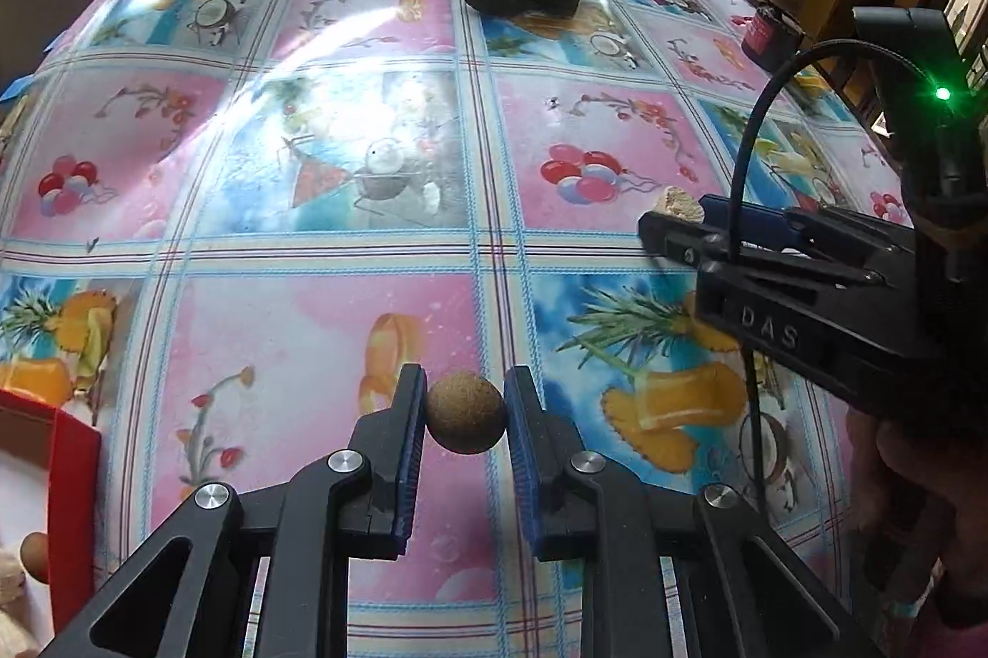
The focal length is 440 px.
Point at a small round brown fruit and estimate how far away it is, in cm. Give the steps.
Position in the image: (466, 414)
Edges: (466, 371), (466, 454)
Span in pixels = 454 - 371 = 83 px
True span ~ 2.2 cm
Distance = focal length * true span / span in pixels = 440 * 2.2 / 83 = 11.7 cm
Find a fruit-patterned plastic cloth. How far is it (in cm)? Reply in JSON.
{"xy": [279, 175], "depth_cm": 19.9}
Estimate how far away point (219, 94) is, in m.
0.229
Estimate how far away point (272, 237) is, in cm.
18.1
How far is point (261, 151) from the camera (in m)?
0.207
